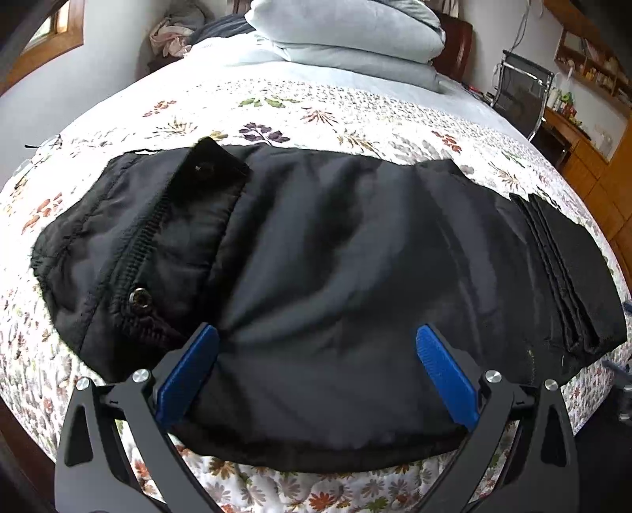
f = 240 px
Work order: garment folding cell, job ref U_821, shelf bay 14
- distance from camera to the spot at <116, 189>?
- Approximately 11.5 cm.
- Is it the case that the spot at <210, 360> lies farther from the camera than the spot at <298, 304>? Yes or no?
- No
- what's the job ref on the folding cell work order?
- The job ref is U_821.
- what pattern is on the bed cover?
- leaves and flowers on white
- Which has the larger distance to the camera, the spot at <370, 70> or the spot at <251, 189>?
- the spot at <370, 70>
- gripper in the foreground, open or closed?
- open
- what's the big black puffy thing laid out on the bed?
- a folded black jacket
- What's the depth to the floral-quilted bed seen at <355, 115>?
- I'd estimate 39.7 cm.
